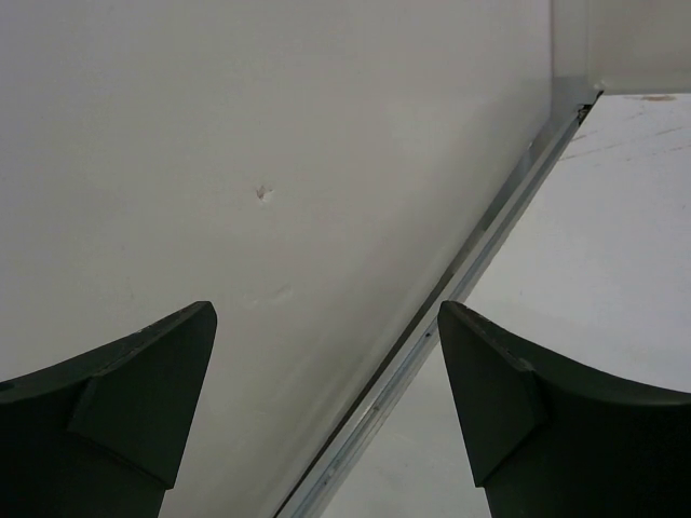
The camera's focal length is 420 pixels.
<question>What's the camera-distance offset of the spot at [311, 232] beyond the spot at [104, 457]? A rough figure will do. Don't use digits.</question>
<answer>two hundred four millimetres</answer>
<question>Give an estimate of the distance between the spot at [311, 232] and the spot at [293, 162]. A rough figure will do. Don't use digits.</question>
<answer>fifty millimetres</answer>
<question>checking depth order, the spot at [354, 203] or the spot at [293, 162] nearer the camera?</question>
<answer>the spot at [293, 162]</answer>
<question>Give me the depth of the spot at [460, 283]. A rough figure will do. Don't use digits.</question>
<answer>three hundred ninety-two millimetres</answer>
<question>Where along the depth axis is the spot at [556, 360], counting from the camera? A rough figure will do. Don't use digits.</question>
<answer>eighty-nine millimetres</answer>
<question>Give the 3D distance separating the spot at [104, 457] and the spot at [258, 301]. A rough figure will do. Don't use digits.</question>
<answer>one hundred eighty-five millimetres</answer>
